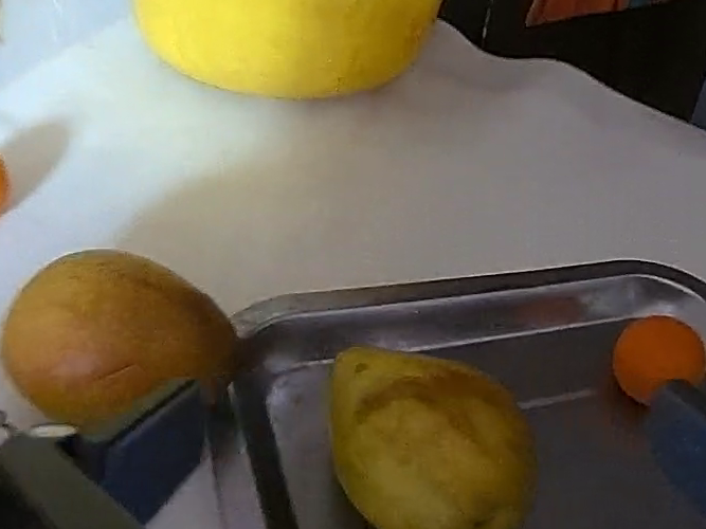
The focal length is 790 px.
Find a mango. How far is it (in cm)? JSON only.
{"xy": [434, 455], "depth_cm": 18.2}
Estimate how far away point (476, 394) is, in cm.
19.4
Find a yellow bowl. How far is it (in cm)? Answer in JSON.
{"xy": [292, 15], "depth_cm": 35.0}
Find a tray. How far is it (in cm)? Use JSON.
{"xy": [474, 303], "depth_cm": 28.5}
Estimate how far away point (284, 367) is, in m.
0.25
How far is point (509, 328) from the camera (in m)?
0.29
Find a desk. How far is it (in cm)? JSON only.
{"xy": [420, 186], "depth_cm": 36.8}
